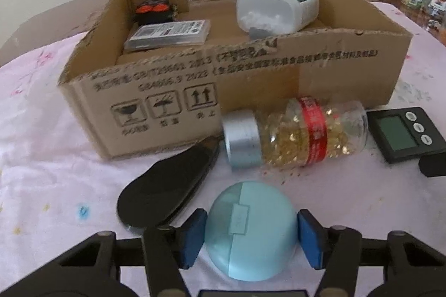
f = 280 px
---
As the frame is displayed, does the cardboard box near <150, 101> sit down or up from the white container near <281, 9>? down
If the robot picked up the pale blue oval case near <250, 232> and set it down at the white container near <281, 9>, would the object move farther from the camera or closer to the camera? farther
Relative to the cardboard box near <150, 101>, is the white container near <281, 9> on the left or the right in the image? right
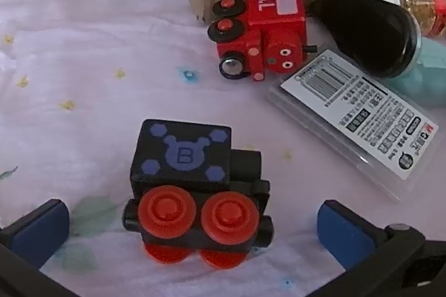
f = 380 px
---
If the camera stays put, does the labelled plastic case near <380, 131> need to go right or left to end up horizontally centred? left
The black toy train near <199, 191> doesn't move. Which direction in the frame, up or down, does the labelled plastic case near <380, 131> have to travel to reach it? down
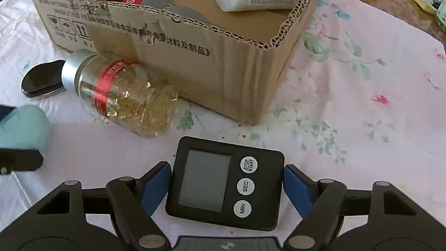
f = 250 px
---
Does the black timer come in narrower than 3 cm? no
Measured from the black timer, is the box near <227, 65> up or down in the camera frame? up
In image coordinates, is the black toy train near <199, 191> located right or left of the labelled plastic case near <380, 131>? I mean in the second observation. left
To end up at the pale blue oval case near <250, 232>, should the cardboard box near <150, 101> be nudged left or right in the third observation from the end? right
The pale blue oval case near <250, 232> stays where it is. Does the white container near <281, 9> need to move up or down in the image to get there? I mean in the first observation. down
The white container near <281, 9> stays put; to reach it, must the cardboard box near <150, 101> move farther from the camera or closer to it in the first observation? farther
